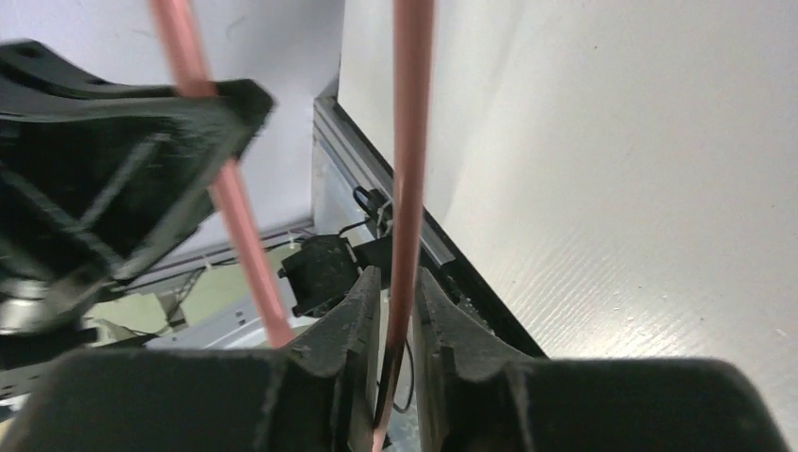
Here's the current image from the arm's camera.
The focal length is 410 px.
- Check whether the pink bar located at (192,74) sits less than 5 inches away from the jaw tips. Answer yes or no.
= Yes
